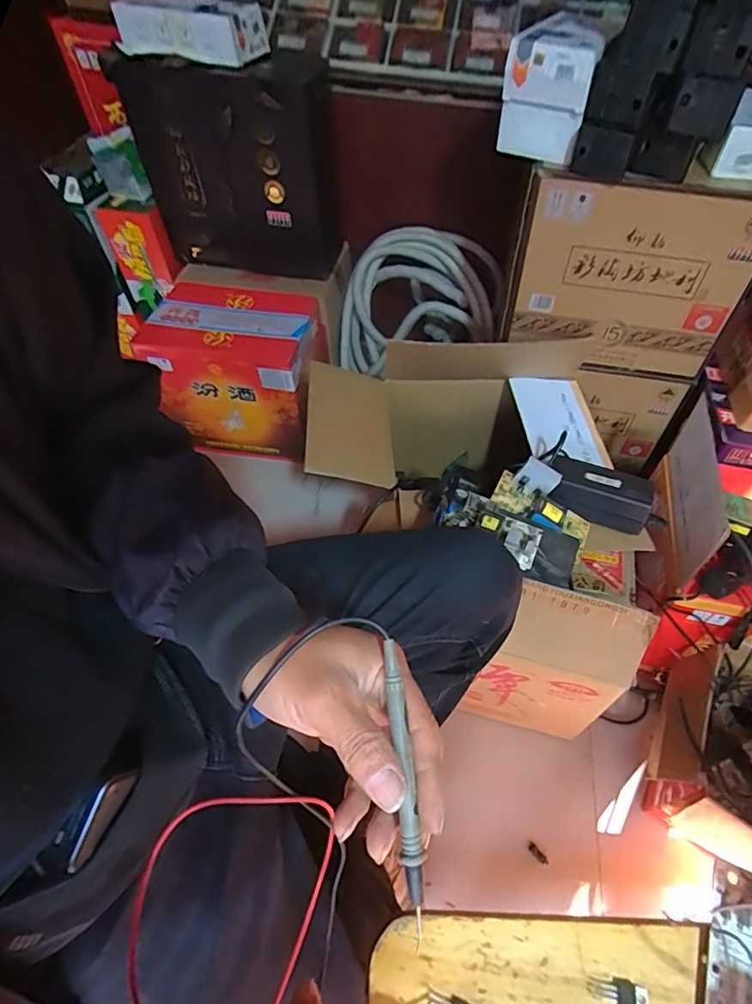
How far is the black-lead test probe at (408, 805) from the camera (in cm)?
25.4
